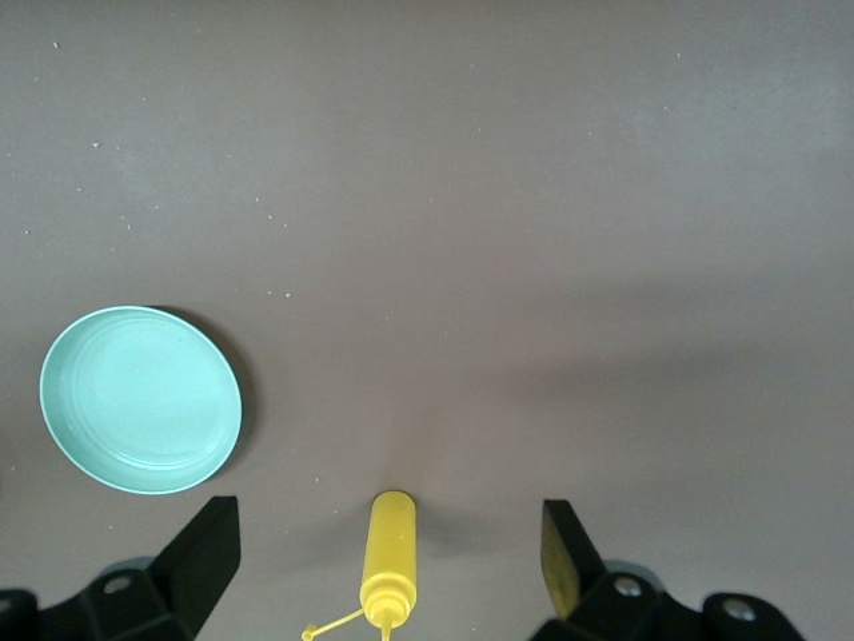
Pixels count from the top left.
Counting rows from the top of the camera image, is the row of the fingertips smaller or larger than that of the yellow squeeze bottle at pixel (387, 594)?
Smaller.
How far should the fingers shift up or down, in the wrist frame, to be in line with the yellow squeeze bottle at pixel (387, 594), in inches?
7.2 inches down.
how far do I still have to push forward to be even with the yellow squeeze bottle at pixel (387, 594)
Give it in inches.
8.8 inches.
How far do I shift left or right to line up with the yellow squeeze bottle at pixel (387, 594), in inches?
0.8 inches to the left.
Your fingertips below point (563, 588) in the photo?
No.
